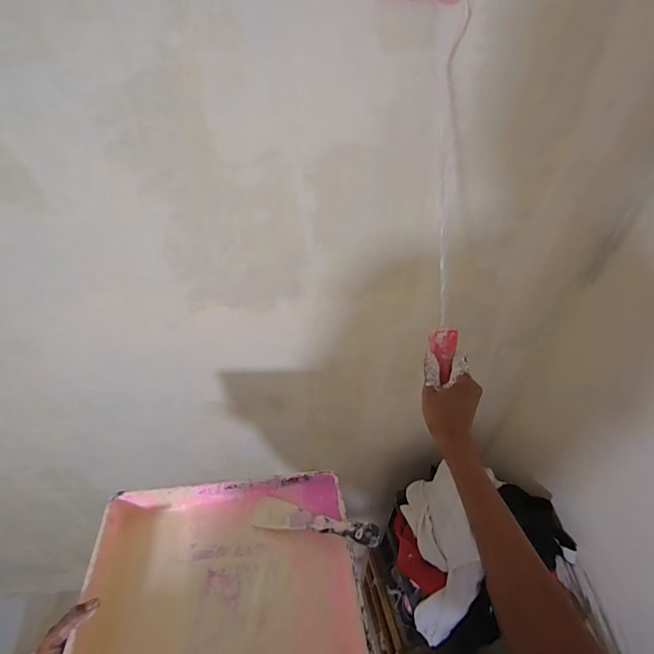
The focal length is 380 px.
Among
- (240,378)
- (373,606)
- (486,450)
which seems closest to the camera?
(240,378)

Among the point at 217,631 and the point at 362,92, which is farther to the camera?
the point at 362,92

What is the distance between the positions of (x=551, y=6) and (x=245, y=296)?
2.255 feet

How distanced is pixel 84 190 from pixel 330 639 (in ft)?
2.63

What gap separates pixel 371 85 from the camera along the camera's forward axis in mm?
569

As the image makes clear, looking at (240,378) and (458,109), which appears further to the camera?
(240,378)

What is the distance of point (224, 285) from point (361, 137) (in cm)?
39.3

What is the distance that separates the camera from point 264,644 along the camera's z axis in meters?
0.49

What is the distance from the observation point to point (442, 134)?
2.064 feet

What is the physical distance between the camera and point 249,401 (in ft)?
3.57

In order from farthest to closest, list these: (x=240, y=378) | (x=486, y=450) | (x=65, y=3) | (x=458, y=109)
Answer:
1. (x=486, y=450)
2. (x=240, y=378)
3. (x=458, y=109)
4. (x=65, y=3)

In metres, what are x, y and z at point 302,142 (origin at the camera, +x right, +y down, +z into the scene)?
(-0.039, -0.301, 0.619)

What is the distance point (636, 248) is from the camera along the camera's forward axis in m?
0.76

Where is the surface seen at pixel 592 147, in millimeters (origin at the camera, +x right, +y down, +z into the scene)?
(471, -319, 675)

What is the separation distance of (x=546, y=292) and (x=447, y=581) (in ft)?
2.71

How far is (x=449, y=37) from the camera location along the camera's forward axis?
0.53 meters

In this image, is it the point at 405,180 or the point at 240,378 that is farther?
the point at 240,378

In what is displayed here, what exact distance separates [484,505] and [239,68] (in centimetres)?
65.8

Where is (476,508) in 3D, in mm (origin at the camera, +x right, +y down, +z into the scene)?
(169, 206, 431)

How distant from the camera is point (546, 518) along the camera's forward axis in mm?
1058

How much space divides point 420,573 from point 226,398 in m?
0.77

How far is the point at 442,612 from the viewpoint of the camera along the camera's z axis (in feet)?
3.60

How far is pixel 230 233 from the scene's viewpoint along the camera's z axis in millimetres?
712
